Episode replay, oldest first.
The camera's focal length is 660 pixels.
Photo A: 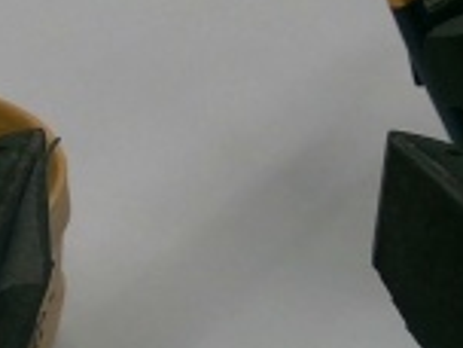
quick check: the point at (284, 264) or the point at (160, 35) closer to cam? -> The point at (284, 264)
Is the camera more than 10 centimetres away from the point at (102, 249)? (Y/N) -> Y
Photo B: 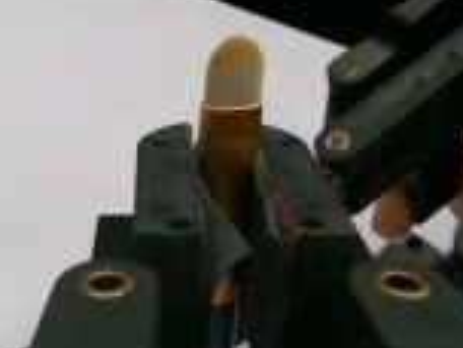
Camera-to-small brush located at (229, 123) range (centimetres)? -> 10.0 centimetres
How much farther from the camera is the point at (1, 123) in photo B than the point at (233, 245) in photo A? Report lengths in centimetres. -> 7.3 centimetres
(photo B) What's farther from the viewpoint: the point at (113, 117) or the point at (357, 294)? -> The point at (113, 117)
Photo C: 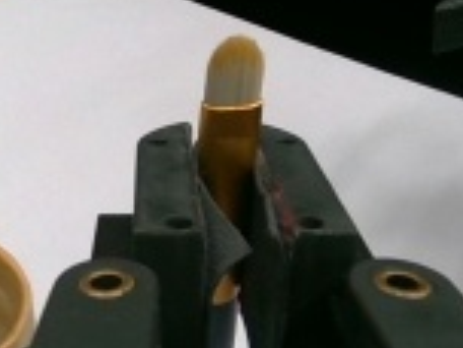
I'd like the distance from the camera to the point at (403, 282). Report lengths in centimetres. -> 7.7 centimetres
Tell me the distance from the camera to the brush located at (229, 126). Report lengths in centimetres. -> 10.1 centimetres
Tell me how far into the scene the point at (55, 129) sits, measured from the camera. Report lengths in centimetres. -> 40.1 centimetres
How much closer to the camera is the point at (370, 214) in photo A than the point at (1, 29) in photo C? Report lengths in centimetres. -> 18.0 centimetres
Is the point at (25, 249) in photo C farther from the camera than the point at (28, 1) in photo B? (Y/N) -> N
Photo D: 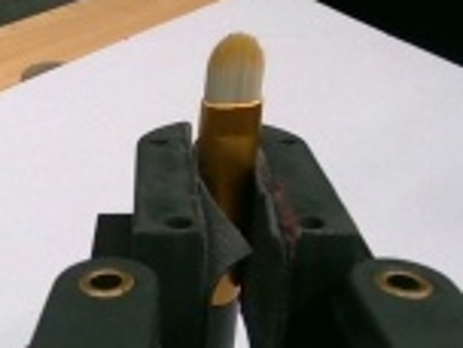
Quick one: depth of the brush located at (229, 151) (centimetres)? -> 10.3 centimetres
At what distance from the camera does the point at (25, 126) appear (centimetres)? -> 37.9 centimetres
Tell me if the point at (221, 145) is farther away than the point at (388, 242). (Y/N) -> N
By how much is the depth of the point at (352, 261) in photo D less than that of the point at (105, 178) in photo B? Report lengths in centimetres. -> 25.5 centimetres
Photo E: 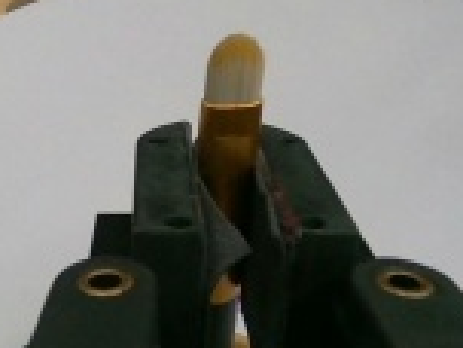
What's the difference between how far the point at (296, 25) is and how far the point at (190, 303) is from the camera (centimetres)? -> 35.4 centimetres
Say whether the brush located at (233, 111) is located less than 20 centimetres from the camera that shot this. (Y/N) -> Y
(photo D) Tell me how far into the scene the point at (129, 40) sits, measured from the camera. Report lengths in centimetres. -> 47.4 centimetres
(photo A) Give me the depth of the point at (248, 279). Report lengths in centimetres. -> 26.6 centimetres
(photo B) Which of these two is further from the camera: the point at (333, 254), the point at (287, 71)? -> The point at (287, 71)
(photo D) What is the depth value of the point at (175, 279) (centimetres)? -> 7.9 centimetres
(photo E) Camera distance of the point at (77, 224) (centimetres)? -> 27.9 centimetres
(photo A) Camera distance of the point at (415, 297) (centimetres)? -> 9.3 centimetres
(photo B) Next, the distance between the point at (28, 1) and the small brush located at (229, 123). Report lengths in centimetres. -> 41.4 centimetres
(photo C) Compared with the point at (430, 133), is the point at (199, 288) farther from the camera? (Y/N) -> N
